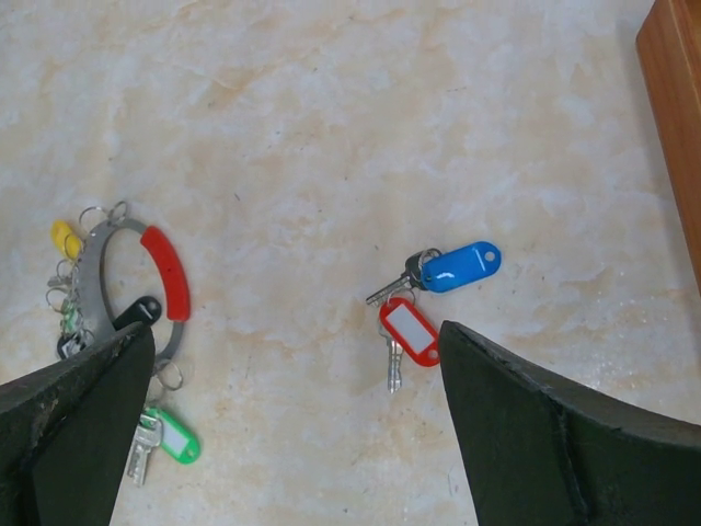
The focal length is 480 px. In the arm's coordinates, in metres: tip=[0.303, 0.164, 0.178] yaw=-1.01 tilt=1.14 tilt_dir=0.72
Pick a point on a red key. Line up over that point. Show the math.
Red key: at (406, 326)
Going straight down, the gripper lands at: (385, 359)
Gap right in the image ~ 0.015 m
Gap up in the image ~ 0.020 m
Image right, in the arm's axes = (cos(yaw), sin(yaw)) = (cos(-1.01), sin(-1.01)) = (0.532, -0.847)
Image up, in the arm's axes = (-sin(yaw), cos(yaw)) = (0.847, 0.532)
Move = gap right * image right + gap up * image up = 0.015 * (0.532, -0.847) + 0.020 * (0.847, 0.532) = (0.025, -0.002) m
New position = tip + move = (0.303, 0.164) + (0.025, -0.002) = (0.328, 0.162) m
Length of the move = sqrt(0.025**2 + (-0.002)**2) = 0.025 m
Lined up already (within 0.02 m)? 0.025 >= 0.02, so no
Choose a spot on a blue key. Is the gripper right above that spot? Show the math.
Blue key: at (464, 265)
Going straight down, the gripper lands at: (385, 359)
Gap right in the image ~ 0.052 m
Gap up in the image ~ 0.055 m
Image right, in the arm's axes = (cos(yaw), sin(yaw)) = (cos(-1.01), sin(-1.01)) = (0.532, -0.847)
Image up, in the arm's axes = (-sin(yaw), cos(yaw)) = (0.847, 0.532)
Move = gap right * image right + gap up * image up = 0.052 * (0.532, -0.847) + 0.055 * (0.847, 0.532) = (0.074, -0.015) m
New position = tip + move = (0.303, 0.164) + (0.074, -0.015) = (0.377, 0.149) m
Length of the move = sqrt(0.074**2 + (-0.015)**2) = 0.076 m
Lined up (within 0.02 m)? 0.076 >= 0.02, so no
